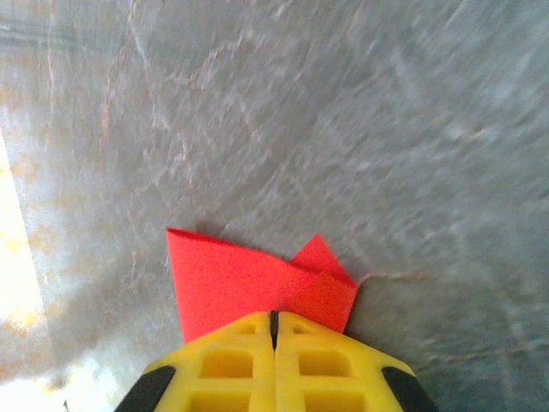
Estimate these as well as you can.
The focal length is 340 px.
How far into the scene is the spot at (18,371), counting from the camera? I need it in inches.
The spot at (18,371) sits about 23.5 inches away.
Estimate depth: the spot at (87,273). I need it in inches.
The depth is 10.7 inches.
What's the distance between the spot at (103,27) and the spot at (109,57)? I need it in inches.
I'd say 0.6 inches.
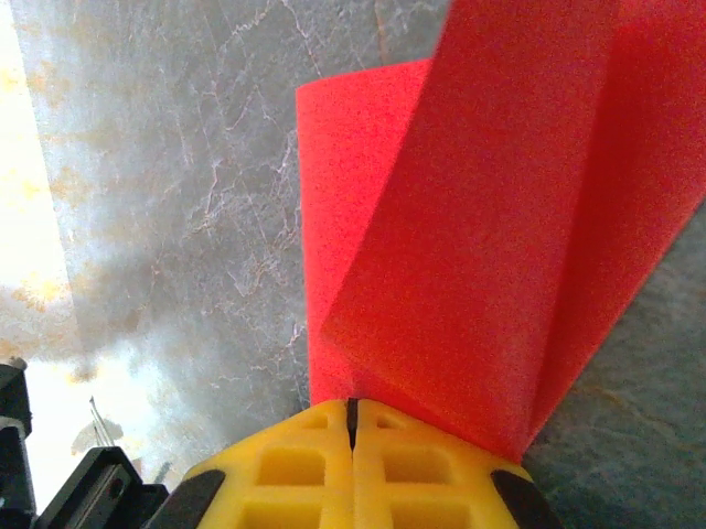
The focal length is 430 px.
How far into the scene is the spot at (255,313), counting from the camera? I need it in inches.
The spot at (255,313) sits about 5.2 inches away.
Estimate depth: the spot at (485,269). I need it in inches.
The depth is 2.4 inches.
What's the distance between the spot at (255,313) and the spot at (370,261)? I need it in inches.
I'd say 2.6 inches.
